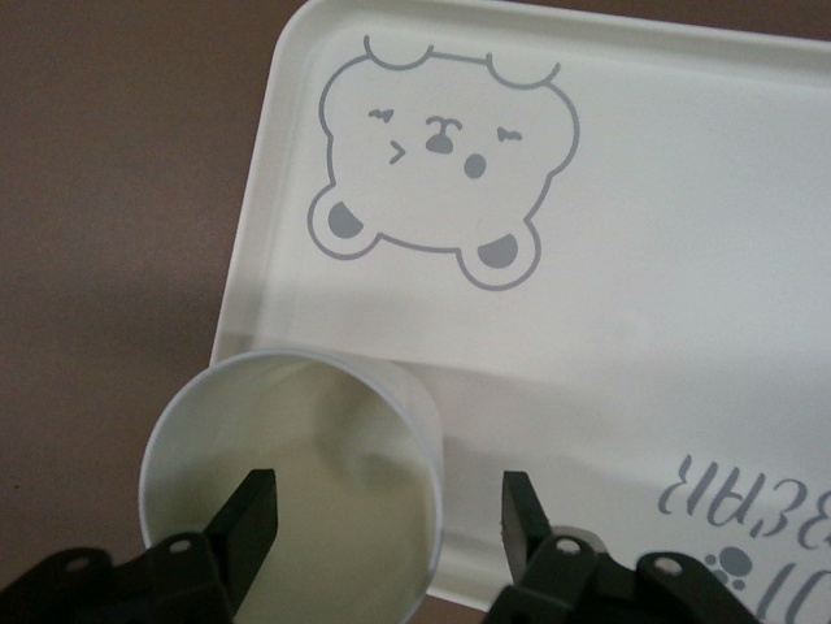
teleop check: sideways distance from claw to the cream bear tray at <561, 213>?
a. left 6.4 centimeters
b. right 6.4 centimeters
b.
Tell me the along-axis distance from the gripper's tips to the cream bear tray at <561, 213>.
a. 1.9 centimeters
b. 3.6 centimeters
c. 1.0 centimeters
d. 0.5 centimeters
b.
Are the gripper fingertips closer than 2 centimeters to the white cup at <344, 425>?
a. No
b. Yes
a.
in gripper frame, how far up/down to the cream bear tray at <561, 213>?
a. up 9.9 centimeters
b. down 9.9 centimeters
a.
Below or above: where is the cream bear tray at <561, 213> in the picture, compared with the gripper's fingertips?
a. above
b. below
a.
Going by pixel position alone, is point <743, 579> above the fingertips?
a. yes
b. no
b.
